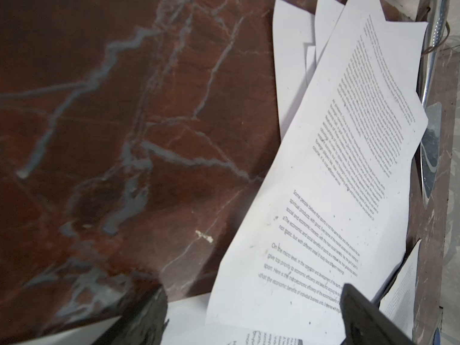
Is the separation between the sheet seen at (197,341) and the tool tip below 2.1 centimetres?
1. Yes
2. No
2
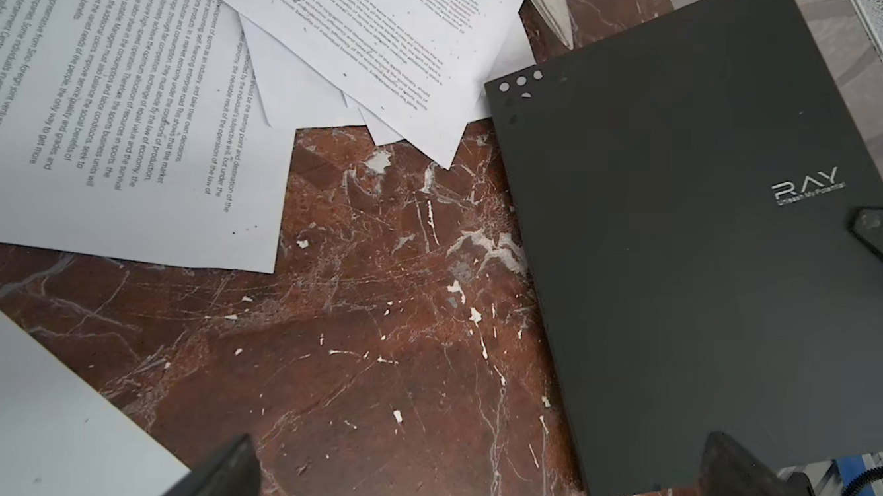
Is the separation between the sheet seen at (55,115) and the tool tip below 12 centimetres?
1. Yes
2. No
2
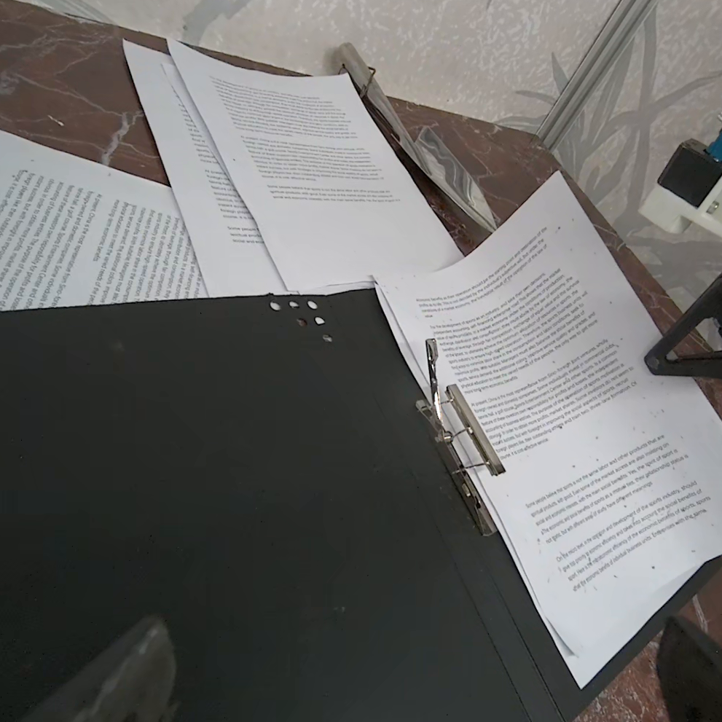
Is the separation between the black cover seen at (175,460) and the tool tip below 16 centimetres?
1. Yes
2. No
2
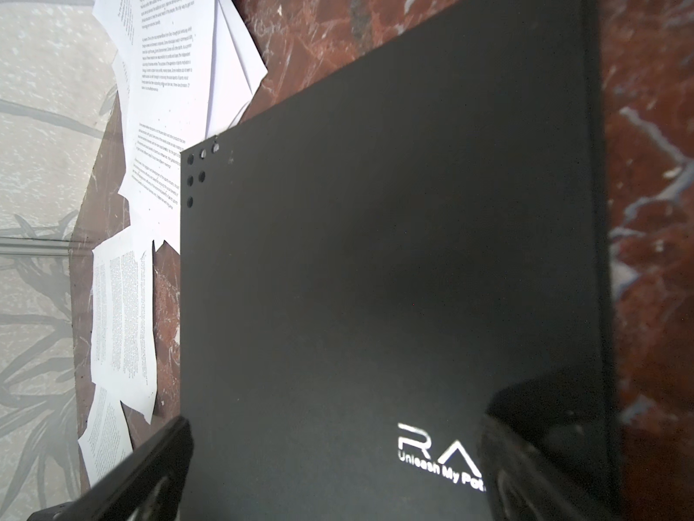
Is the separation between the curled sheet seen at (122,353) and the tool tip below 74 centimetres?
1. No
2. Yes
2
